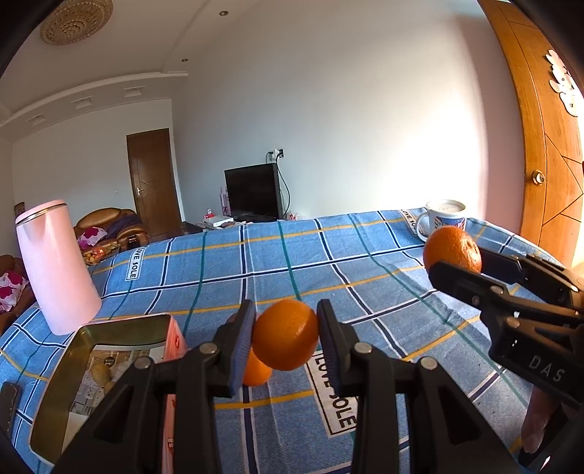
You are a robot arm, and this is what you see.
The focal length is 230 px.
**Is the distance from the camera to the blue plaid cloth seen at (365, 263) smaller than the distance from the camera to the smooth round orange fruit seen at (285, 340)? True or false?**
False.

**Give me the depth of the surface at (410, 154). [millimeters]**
It's about 1006 mm away.

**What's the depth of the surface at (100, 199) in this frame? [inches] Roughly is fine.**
I'd say 112 in.

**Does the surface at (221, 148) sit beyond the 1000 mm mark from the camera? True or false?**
True.

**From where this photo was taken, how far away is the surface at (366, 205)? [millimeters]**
About 1319 mm from the camera.

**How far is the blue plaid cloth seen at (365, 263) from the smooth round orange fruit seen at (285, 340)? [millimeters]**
They're about 321 mm apart.

